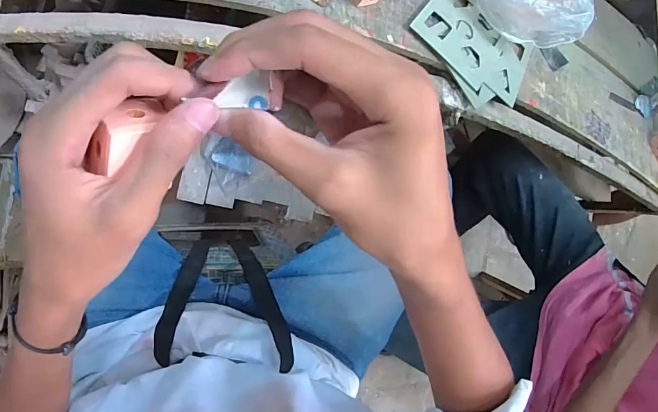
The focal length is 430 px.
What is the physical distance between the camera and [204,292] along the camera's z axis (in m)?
0.475

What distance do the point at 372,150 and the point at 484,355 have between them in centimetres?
17.7

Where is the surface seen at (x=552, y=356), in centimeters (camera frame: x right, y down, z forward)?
(37.1, 21.6, 58.7)

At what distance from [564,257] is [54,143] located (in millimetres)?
776

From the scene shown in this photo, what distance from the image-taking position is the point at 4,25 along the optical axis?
401 mm

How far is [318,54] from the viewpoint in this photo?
0.462ft

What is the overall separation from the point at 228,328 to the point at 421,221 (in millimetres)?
312

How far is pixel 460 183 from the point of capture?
0.865 meters

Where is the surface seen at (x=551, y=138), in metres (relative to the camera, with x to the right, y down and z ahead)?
(0.367, -0.121, 0.627)

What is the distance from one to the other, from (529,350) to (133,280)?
60.7 centimetres

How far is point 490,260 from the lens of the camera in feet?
4.243

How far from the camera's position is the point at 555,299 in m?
0.636

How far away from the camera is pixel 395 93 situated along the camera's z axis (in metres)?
0.145

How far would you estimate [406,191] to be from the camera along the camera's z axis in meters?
0.162

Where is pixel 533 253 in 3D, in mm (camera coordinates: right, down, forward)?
(385, 71, 731)

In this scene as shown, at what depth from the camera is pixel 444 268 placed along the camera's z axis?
0.620 feet
